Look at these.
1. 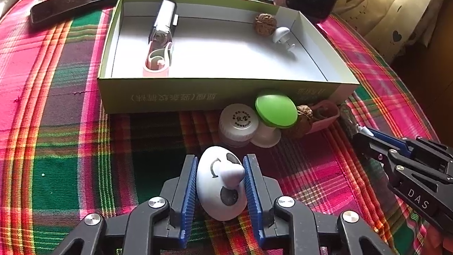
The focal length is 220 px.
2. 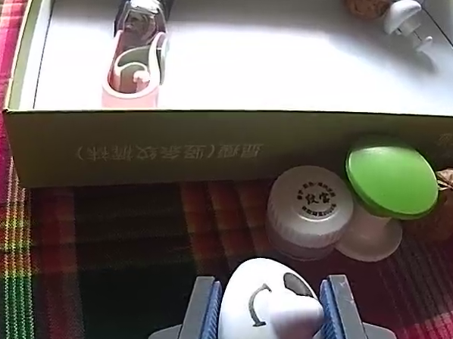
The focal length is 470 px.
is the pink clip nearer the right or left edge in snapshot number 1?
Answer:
left
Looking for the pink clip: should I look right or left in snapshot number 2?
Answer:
left
